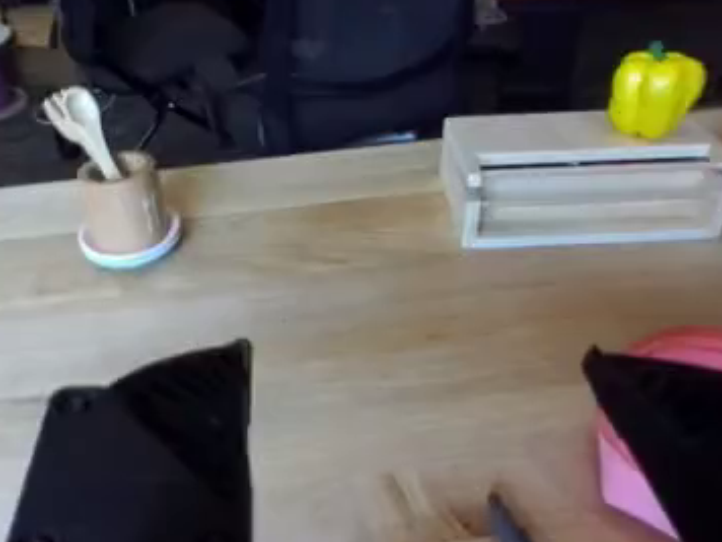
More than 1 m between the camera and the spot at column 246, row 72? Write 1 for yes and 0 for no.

1

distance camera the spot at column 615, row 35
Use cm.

Estimated at 250 cm.

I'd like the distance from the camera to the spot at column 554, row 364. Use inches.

Looks like 17 in.

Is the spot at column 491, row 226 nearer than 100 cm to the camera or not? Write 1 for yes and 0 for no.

1

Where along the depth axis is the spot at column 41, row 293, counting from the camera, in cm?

About 48 cm from the camera.

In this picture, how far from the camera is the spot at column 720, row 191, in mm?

Around 559 mm.

